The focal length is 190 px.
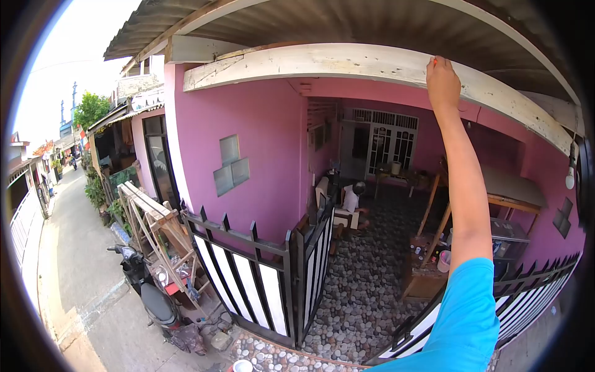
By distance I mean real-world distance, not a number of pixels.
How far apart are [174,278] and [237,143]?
146.8 centimetres

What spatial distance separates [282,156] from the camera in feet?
6.383

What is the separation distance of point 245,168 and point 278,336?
1.650 m

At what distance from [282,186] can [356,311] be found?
5.573 ft

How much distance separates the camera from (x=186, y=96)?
75.0 centimetres

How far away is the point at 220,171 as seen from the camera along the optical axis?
3.861ft

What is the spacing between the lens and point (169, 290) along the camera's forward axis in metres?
1.503

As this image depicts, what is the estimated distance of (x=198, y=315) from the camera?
1.707 metres

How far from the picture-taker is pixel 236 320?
1662 mm

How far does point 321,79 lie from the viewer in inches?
77.74

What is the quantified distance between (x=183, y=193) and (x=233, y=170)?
0.432 meters

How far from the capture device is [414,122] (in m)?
4.064

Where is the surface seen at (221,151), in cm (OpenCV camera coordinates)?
(-51.9, -21.9, 113.9)

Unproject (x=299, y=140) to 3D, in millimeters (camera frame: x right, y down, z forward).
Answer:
(-31, -541, 2284)

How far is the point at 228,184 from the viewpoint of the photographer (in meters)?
1.272

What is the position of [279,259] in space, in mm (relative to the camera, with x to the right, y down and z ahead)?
(-104, 332, 810)
